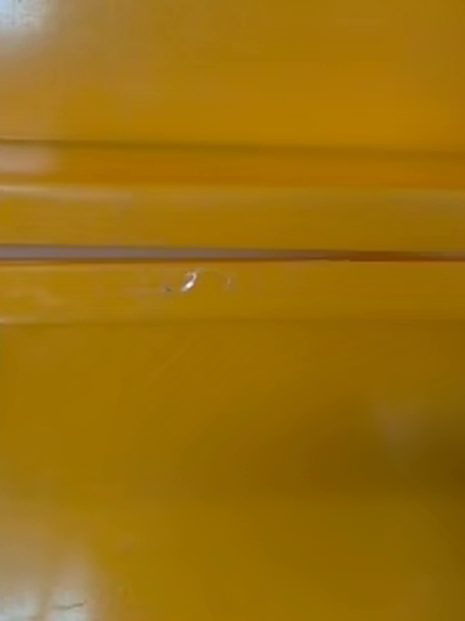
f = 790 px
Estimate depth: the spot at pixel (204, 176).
approximately 22.5 cm

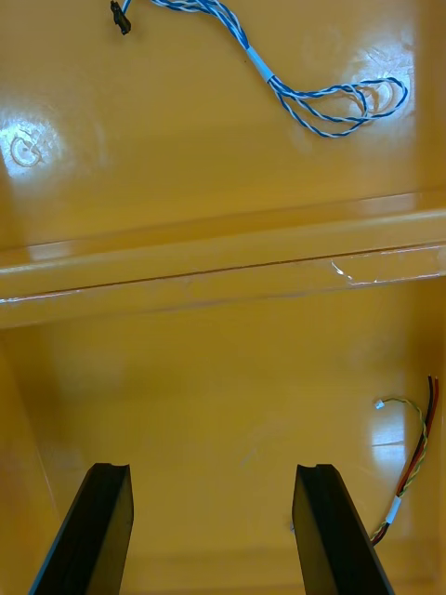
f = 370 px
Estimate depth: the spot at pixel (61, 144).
approximately 21.9 cm

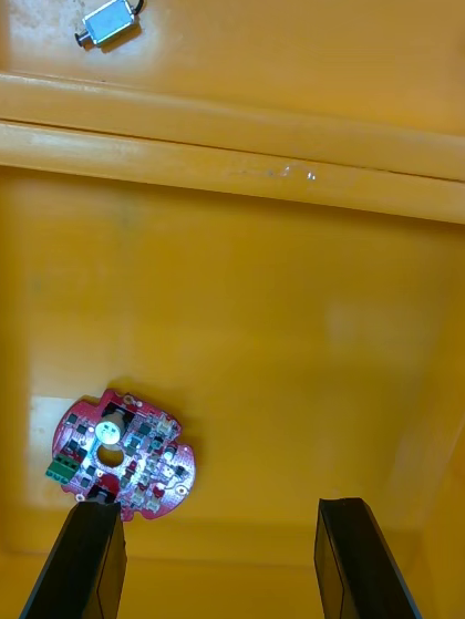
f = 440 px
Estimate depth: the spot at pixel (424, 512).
approximately 30.9 cm

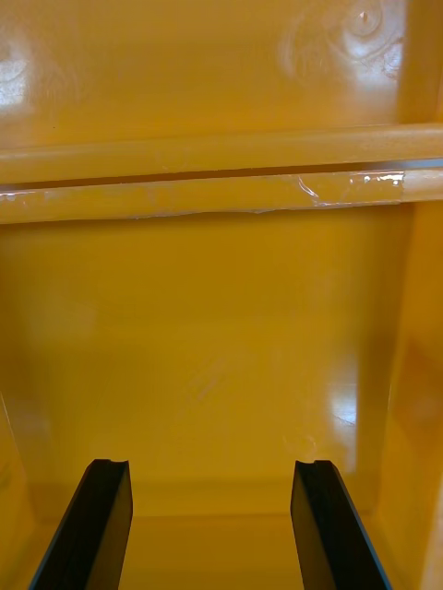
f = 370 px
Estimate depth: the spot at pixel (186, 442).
approximately 29.3 cm

